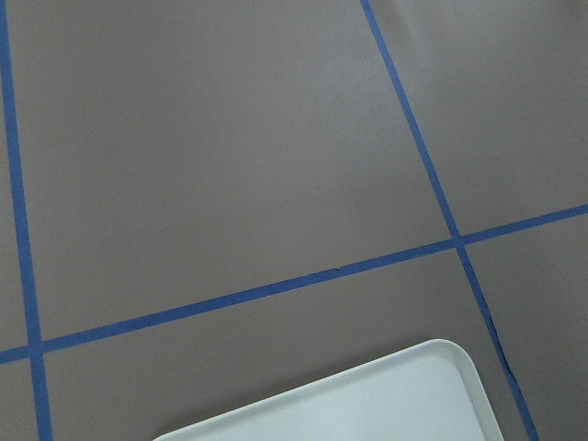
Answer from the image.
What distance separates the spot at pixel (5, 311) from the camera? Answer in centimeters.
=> About 35.1 centimeters.
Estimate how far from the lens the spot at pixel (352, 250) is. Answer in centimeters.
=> About 42.0 centimeters.
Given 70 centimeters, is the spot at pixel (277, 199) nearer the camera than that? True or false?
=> True.
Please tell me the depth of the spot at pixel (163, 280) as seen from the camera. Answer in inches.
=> About 15.0 inches.
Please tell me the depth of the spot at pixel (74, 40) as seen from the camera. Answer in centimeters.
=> About 43.7 centimeters.
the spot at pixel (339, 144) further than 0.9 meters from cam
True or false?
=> False.
